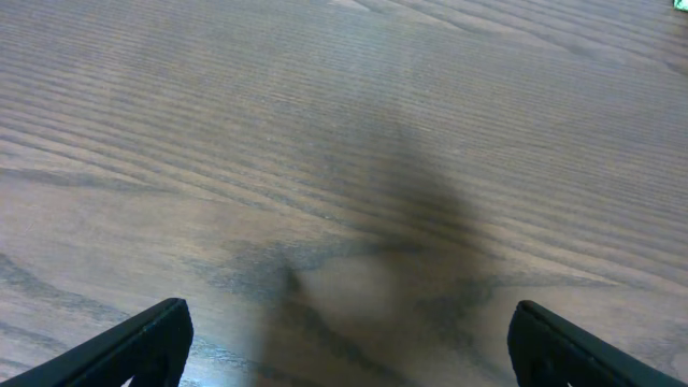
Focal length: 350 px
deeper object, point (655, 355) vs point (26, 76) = point (26, 76)
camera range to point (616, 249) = 20.1 cm
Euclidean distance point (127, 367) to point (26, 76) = 24.3 cm
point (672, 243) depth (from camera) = 20.6 cm
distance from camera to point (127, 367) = 7.1 cm
